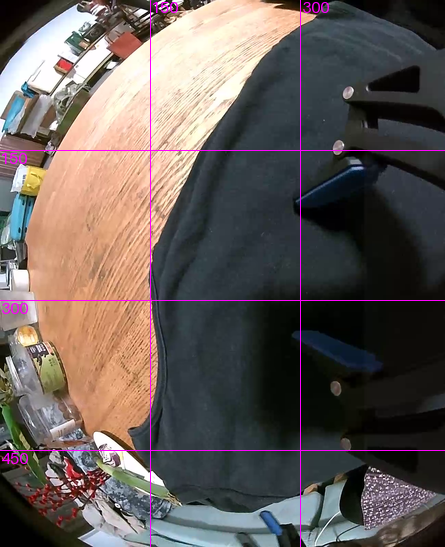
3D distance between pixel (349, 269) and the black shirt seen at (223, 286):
7.9 centimetres.
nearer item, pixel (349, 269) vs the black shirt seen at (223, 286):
Pixel (349, 269).
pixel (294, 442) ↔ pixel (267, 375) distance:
7.0 centimetres.
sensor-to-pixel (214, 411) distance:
14.0 centimetres.
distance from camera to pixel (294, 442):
12.1 centimetres.
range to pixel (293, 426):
12.3 centimetres.
